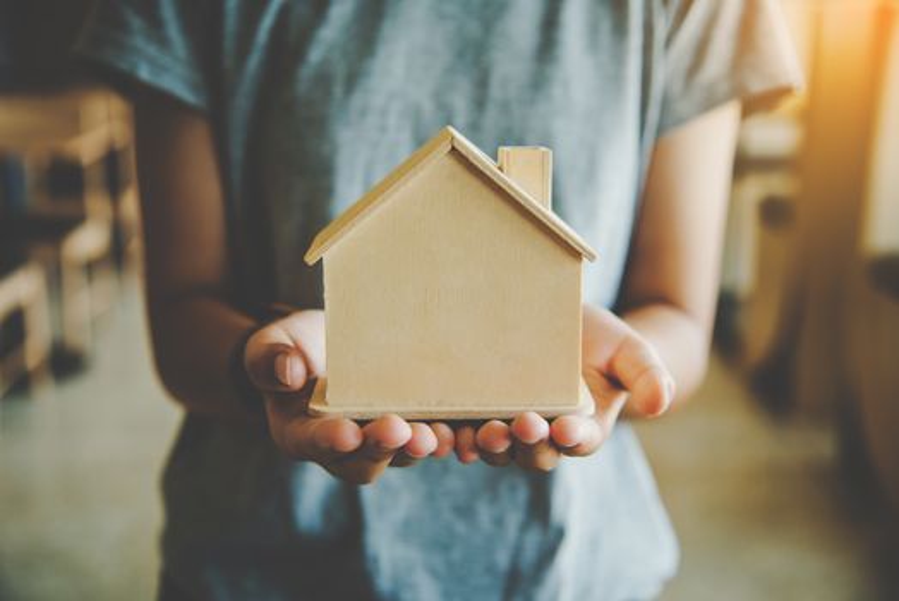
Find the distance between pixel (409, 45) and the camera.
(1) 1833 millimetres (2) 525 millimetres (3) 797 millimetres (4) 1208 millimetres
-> (3)
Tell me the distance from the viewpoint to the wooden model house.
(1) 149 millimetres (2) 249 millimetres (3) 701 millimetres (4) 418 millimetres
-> (3)
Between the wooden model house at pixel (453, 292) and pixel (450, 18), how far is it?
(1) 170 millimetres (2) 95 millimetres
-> (1)
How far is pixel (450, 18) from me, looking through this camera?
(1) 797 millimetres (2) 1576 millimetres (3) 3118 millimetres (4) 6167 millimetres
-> (1)
